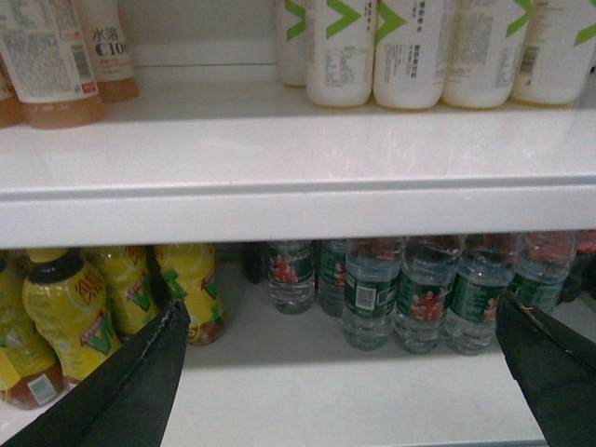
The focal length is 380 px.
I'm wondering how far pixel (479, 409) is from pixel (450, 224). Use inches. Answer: 11.5
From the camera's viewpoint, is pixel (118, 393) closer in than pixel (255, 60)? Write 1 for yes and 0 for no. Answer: 1
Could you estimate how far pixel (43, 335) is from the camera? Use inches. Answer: 14.4
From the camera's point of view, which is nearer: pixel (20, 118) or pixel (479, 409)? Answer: pixel (20, 118)
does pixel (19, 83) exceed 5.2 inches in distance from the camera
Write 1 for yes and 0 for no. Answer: 1
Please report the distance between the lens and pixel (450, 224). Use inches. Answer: 8.9
